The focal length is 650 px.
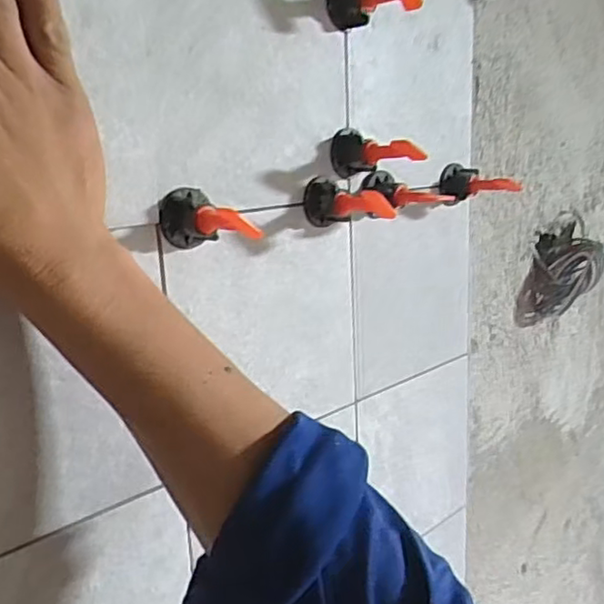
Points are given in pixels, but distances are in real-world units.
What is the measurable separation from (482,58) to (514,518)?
50.8 cm

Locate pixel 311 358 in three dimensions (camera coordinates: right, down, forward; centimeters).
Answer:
(0.7, 3.9, 44.4)

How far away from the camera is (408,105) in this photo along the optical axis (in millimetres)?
479

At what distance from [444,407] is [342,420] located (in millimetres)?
131

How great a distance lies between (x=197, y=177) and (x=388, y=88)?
177 millimetres

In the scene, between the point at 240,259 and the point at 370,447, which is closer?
the point at 240,259

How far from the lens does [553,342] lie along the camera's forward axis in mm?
734

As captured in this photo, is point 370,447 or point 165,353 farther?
point 370,447

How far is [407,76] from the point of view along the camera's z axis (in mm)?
473

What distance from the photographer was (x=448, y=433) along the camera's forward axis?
579mm

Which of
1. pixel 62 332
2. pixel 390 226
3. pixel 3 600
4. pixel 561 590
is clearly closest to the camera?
pixel 62 332

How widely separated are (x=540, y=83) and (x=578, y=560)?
65.0 cm

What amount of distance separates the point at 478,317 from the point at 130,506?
387 millimetres

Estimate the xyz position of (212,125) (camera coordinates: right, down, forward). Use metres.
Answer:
(-0.050, -0.099, 0.363)

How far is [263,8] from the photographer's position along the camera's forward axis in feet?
1.22

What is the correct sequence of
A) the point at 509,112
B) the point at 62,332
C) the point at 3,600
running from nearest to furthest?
the point at 62,332 < the point at 3,600 < the point at 509,112

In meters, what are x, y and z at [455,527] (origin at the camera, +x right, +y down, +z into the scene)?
(0.146, 0.215, 0.618)

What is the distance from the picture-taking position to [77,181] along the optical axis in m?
0.28

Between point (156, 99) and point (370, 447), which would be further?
point (370, 447)

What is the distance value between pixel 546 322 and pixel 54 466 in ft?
1.83

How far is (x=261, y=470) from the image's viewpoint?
0.876ft

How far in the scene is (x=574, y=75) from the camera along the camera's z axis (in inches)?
26.54

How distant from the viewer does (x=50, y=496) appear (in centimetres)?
32.7
